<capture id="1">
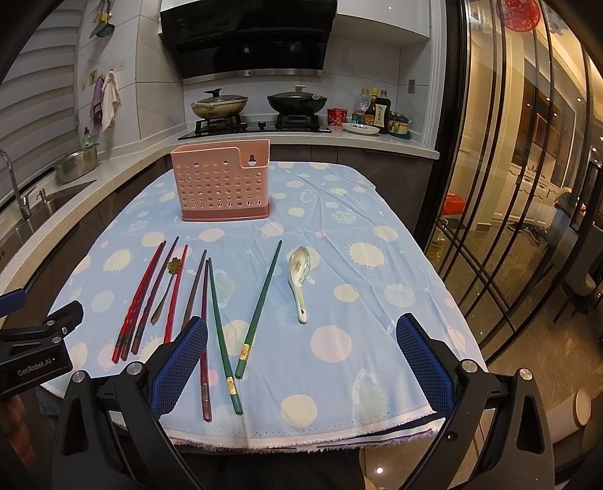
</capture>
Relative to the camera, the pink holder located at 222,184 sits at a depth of 39.6cm.
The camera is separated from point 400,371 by 21.6cm.
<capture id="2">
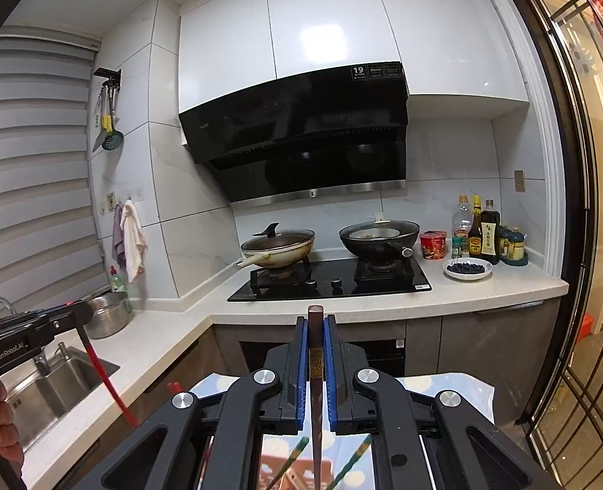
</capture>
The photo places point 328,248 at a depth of 135.3cm.
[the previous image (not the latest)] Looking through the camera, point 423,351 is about 8.2cm away.
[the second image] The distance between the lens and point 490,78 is 64.2cm.
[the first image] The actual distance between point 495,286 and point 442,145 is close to 73.0cm.
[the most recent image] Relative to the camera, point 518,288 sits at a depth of 65.0cm.
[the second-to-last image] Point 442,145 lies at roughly 94.2cm from the camera.
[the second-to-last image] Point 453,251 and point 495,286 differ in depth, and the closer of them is point 495,286.
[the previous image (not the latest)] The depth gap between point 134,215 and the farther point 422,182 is 60.8cm.
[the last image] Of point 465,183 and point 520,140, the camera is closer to point 520,140.
